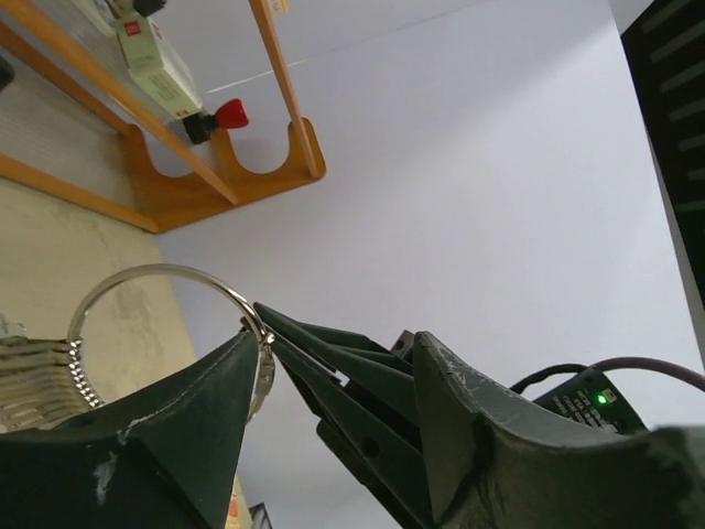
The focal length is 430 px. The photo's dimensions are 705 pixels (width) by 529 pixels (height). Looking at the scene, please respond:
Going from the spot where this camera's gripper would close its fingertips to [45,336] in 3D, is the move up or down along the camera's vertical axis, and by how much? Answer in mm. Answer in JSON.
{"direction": "down", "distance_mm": 39}

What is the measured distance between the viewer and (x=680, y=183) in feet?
7.18

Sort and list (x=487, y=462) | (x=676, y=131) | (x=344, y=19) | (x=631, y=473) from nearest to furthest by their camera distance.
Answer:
(x=631, y=473)
(x=487, y=462)
(x=344, y=19)
(x=676, y=131)

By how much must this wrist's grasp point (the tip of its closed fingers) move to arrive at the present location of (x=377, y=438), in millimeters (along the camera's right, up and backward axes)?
(16, -47, -33)

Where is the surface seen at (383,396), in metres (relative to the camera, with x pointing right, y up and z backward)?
(0.011, -0.056, -0.186)

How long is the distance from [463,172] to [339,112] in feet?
0.82

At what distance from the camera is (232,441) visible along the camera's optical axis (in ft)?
0.38

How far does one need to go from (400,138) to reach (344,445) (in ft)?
2.14

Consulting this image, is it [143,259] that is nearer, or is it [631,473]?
[631,473]

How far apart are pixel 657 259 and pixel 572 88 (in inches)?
14.39

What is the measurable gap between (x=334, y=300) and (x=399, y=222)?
18.3 cm

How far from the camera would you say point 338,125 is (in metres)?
0.77

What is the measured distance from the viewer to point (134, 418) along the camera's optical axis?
7.5cm

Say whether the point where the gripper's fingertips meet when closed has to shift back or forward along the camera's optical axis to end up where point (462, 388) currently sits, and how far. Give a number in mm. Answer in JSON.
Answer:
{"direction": "back", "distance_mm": 55}

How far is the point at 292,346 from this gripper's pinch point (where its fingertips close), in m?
0.05

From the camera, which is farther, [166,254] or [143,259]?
[166,254]

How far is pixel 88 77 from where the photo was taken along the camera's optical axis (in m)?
0.31

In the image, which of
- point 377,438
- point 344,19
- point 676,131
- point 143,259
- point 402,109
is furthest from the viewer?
point 676,131

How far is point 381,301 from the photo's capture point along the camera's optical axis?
77.3cm

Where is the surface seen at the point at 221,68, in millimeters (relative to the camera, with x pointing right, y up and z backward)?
(-228, 334, -713)

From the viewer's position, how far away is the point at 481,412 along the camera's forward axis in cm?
8.0

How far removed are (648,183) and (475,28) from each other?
17.48 inches

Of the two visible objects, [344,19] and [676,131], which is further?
[676,131]

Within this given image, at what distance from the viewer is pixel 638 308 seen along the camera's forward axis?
0.81 m

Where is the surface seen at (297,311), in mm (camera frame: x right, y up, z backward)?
(-107, -77, -762)

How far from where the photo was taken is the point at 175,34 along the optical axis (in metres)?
0.59

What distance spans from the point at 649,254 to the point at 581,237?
143 millimetres
